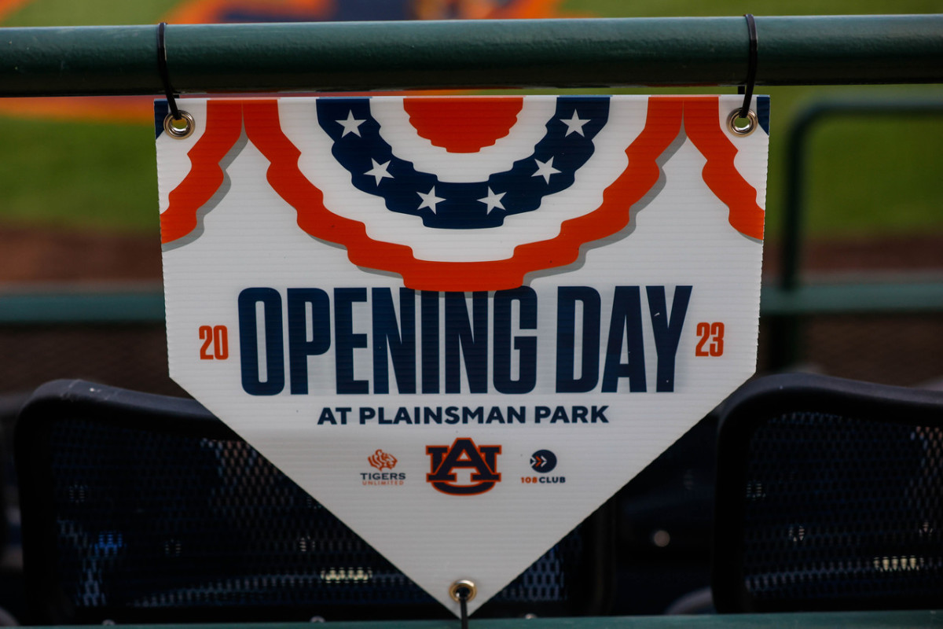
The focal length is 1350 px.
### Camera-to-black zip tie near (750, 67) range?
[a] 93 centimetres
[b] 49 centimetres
a

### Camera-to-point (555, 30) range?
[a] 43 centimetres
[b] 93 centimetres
b

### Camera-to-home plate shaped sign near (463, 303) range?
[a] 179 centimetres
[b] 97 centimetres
b

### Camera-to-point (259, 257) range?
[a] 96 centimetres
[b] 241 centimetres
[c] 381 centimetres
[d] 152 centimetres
a

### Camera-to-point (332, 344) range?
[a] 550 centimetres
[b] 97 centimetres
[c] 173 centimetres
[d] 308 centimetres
b

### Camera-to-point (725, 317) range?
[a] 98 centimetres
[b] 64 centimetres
a

